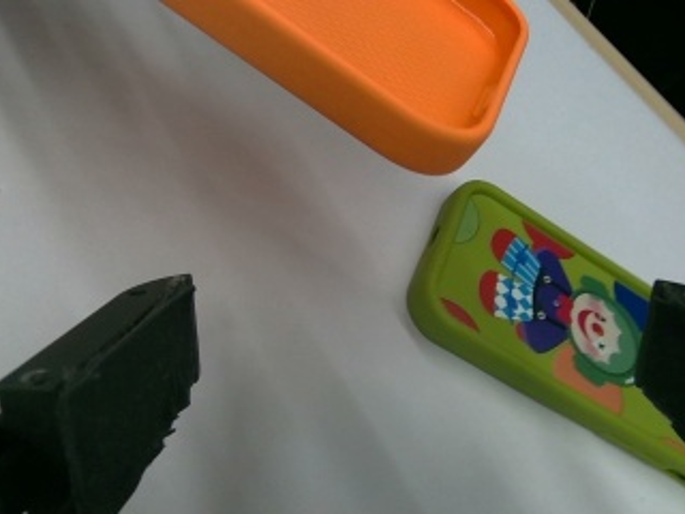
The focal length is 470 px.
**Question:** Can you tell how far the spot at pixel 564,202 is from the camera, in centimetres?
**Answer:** roughly 22 centimetres

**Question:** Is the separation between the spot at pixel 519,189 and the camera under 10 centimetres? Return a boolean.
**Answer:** false

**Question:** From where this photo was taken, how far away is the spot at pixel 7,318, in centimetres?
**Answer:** roughly 12 centimetres

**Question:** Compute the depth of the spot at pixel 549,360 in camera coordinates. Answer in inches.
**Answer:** roughly 6 inches

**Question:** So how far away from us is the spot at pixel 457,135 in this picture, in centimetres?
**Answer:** roughly 9 centimetres

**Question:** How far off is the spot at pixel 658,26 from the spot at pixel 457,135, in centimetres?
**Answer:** roughly 156 centimetres

